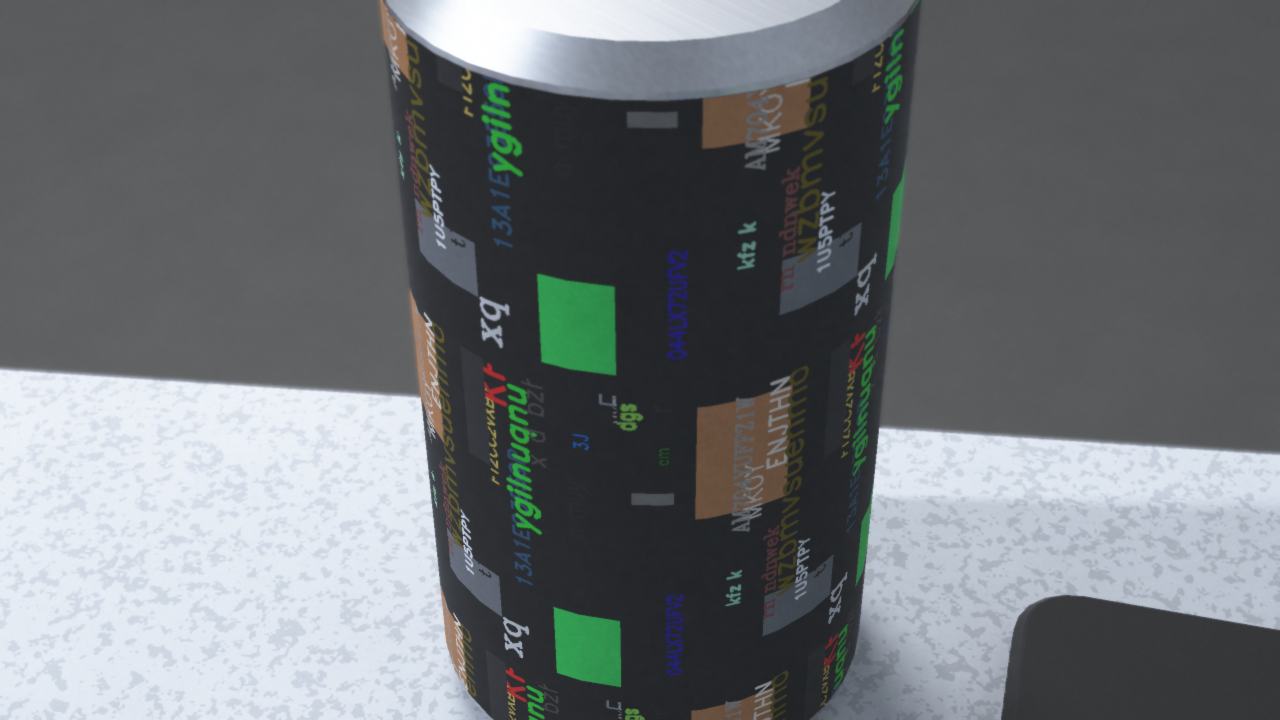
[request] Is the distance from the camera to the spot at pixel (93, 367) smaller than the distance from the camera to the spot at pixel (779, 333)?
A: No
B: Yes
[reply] A
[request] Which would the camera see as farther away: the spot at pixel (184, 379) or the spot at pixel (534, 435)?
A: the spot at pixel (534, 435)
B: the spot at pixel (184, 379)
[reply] B
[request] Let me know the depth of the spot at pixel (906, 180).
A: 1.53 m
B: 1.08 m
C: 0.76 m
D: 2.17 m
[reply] A
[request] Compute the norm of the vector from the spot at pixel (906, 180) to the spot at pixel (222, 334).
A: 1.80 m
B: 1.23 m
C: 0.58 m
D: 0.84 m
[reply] C
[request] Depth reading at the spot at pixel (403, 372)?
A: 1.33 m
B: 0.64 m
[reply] A
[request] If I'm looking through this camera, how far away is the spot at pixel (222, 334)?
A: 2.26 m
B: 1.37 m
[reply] B
